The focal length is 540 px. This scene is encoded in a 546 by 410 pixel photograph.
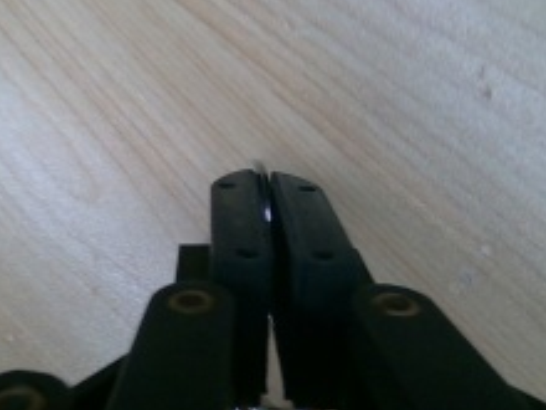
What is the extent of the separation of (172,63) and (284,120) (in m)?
0.030

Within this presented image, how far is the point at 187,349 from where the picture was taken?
0.063 meters

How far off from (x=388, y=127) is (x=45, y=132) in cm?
8.2

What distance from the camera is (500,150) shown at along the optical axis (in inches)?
4.90

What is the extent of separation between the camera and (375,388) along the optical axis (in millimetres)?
64

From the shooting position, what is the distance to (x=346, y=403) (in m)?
0.075

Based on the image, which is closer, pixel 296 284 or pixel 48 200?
pixel 296 284

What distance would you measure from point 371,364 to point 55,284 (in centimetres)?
9.0

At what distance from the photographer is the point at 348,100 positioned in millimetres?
125

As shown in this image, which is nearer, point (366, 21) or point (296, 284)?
point (296, 284)

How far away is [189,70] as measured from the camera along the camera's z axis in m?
0.126

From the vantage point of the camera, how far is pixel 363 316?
0.071 m

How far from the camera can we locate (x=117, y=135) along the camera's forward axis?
127mm

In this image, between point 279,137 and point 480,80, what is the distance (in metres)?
0.046

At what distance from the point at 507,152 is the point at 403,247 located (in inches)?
1.21

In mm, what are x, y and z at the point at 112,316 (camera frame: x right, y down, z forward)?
(-39, 27, 128)

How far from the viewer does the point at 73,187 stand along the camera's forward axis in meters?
0.128

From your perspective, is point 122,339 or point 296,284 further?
point 122,339

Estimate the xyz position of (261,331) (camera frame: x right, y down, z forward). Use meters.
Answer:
(-0.002, 0.018, 0.079)

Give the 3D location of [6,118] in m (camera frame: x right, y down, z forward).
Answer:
(-0.066, -0.022, 0.128)

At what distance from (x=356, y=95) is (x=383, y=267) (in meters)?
0.039
